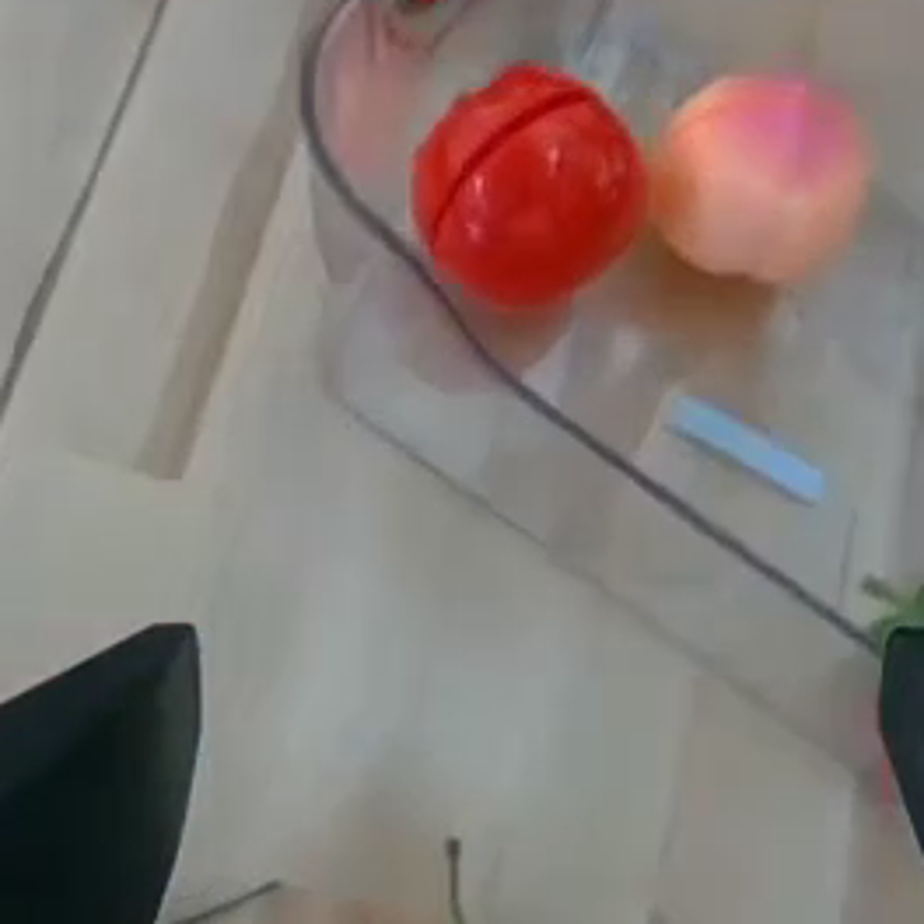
[request] What depth does the camera see the round peach-coloured fruit near [764, 145] at?
[reply] 10.6 in
[request] Edge to edge, how wide is the red tomato near [530, 166]?
[reply] 2.0 in
[request] Work out how far the red tomato near [530, 166] is from the camera's viewpoint.
[reply] 9.6 in
